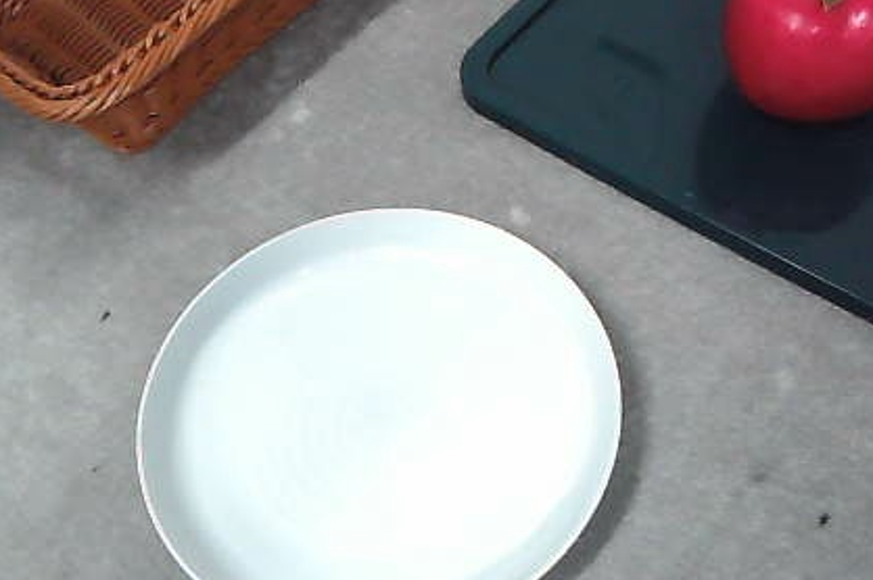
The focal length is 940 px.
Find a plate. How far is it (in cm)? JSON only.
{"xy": [255, 305], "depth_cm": 40.4}
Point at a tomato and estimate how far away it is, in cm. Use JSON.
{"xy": [834, 23], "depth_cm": 33.9}
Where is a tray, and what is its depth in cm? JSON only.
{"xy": [610, 76], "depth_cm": 42.0}
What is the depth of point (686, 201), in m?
0.379
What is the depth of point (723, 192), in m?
0.380
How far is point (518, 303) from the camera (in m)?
0.376
